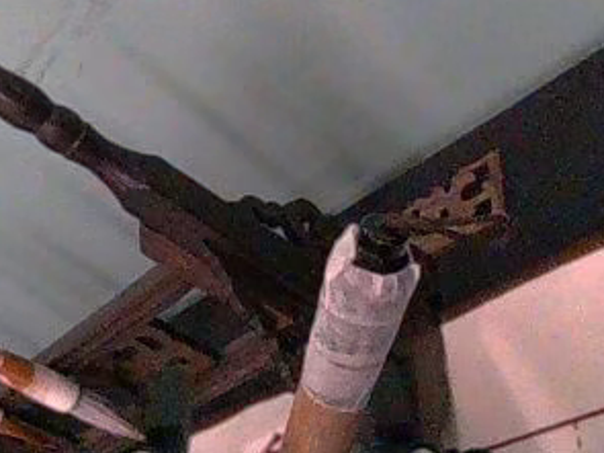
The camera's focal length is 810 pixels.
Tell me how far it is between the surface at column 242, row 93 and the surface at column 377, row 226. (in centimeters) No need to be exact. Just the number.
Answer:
22
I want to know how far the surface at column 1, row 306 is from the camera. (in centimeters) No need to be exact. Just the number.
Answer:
50
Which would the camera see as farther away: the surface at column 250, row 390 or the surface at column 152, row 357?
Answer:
surface at column 250, row 390
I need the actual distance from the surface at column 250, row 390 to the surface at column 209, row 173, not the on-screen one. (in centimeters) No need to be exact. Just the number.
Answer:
11
